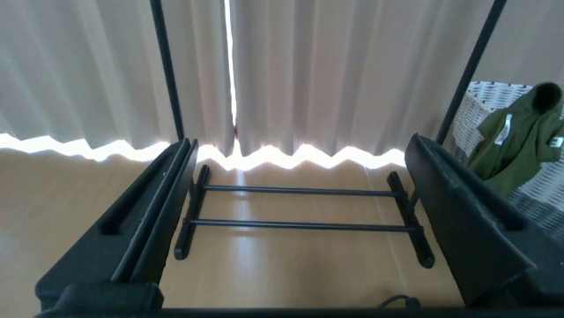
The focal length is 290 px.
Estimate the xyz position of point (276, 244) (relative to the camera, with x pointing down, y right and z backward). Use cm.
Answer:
(27.1, -0.8, -89.9)

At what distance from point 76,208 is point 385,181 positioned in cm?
110.6

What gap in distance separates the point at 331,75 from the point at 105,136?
3.081 ft

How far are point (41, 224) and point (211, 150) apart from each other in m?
0.603

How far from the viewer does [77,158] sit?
112.5cm

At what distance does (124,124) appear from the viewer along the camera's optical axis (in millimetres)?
1154

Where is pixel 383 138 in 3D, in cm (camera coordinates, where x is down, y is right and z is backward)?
(-7.8, 42.3, -115.3)

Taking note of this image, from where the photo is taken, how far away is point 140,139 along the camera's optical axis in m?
1.173

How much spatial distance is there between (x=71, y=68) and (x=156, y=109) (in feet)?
1.020

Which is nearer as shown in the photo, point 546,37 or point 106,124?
point 546,37

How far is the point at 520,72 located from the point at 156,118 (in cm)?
135.0

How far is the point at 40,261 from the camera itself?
81.7 cm

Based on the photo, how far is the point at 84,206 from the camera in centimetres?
94.2

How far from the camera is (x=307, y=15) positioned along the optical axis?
90.2cm

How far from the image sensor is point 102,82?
105.6cm

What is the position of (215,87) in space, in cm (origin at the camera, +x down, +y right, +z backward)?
(-25.8, -23.1, -105.1)

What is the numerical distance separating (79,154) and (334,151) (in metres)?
1.031

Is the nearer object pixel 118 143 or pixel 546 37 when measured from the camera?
pixel 546 37

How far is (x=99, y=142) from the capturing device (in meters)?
1.175

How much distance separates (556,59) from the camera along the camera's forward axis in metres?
0.968

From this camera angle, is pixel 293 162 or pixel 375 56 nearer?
pixel 375 56
